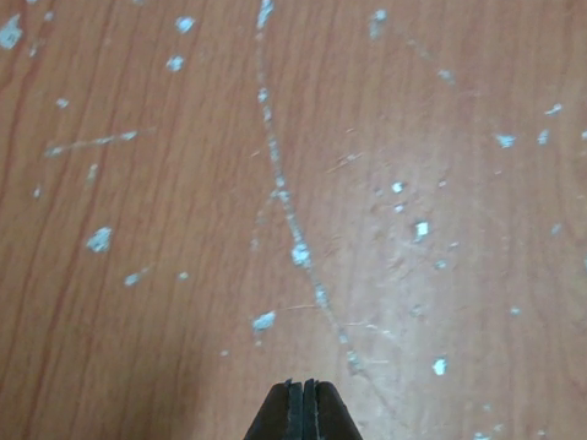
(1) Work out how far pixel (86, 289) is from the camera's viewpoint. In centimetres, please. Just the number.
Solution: 11.4
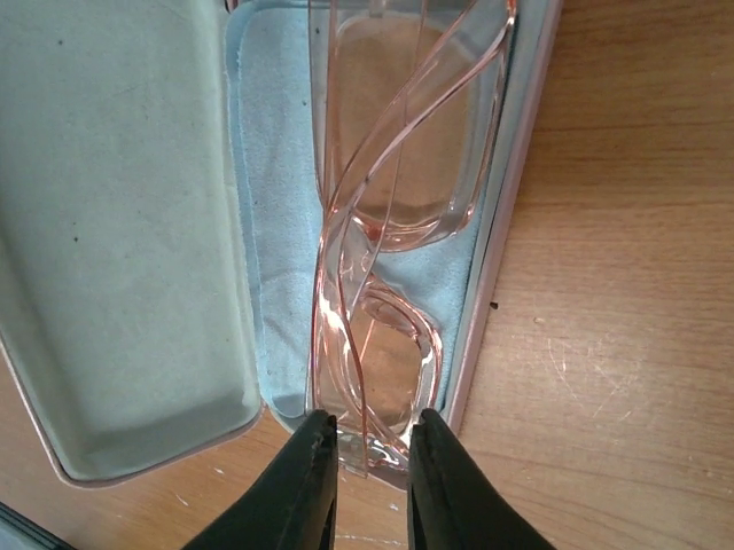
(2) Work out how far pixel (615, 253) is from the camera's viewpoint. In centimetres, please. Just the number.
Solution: 10.6
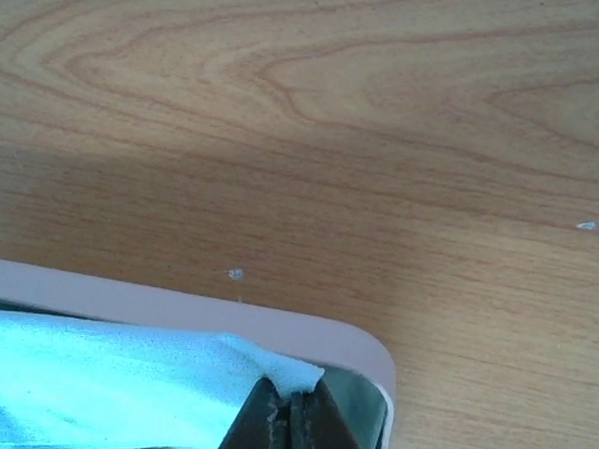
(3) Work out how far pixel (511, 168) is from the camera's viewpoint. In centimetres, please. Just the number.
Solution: 14.1
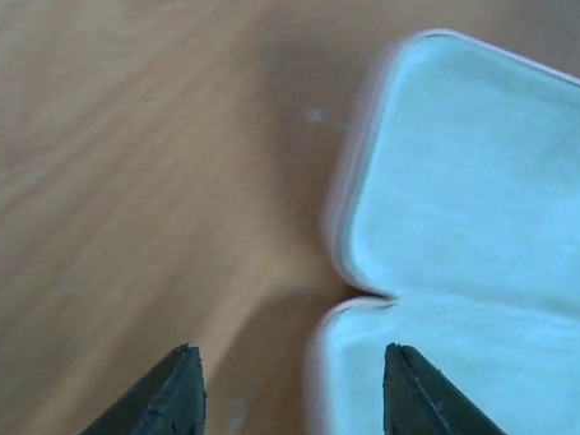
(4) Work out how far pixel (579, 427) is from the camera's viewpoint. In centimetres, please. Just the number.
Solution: 16.1
